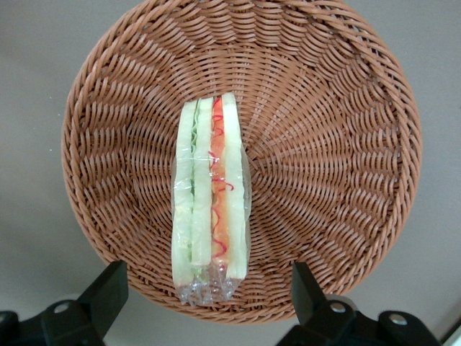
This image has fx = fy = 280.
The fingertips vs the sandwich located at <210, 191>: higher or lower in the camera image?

Lower

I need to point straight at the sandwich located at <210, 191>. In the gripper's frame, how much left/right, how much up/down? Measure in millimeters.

3 millimeters left; 37 millimeters up

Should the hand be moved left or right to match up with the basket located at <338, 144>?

Right

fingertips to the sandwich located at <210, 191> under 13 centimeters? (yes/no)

Yes

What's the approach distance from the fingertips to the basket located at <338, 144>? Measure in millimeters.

104 millimeters

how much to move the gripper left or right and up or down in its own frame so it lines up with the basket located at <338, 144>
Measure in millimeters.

111 millimeters right; 66 millimeters up

